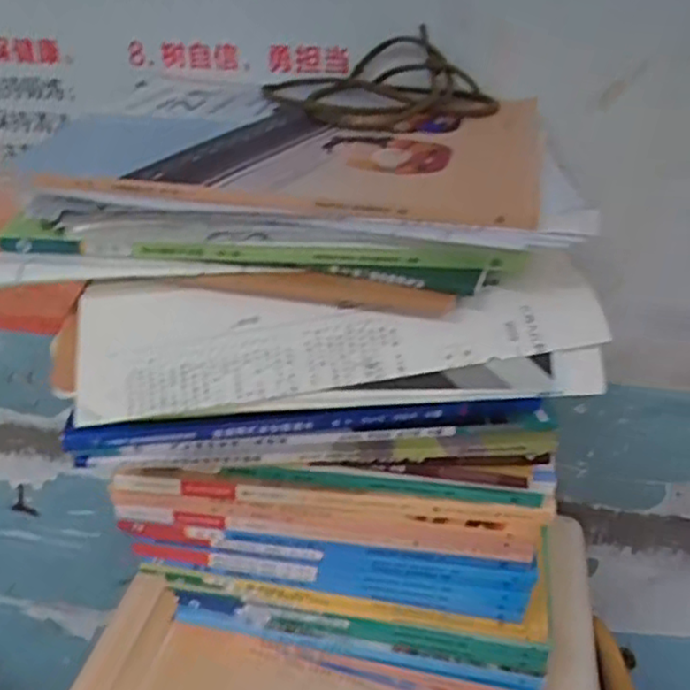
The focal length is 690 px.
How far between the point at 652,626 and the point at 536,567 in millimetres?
427

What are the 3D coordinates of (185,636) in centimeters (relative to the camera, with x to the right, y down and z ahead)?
(-13.0, 23.7, 56.0)

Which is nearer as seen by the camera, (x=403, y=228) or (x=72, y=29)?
(x=403, y=228)

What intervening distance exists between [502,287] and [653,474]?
410 millimetres

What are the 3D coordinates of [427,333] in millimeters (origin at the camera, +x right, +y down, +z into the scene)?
(42, -6, 348)

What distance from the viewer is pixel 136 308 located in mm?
363

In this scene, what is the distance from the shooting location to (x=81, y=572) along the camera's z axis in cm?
93.9

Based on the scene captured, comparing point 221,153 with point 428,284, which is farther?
point 221,153

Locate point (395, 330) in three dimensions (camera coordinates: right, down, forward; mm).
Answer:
(26, -7, 350)

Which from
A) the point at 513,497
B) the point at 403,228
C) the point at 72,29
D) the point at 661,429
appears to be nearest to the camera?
the point at 403,228

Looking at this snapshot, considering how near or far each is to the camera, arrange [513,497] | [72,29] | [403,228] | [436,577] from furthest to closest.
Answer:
[72,29] → [436,577] → [513,497] → [403,228]

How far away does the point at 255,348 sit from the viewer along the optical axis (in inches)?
13.85

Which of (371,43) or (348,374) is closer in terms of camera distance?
(348,374)

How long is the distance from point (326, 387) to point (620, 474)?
1.490 ft

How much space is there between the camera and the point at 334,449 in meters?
0.403

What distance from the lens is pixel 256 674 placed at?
1.791 feet

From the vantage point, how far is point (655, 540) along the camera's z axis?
28.37 inches

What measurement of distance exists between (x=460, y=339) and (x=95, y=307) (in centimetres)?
19.2

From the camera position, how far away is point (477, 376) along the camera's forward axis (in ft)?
1.116

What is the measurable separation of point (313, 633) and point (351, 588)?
0.223ft

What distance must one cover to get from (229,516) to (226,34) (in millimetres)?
353

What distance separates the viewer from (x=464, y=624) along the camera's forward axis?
19.95 inches

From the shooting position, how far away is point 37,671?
108.2 centimetres
